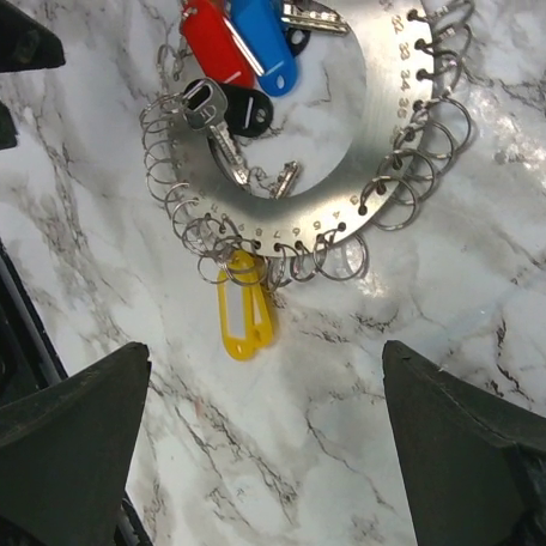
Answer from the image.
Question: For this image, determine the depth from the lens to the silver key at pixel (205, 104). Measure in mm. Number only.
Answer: 229

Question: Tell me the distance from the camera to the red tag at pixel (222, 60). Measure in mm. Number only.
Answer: 220

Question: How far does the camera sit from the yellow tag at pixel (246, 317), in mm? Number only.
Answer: 229

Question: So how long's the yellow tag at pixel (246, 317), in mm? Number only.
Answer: 47

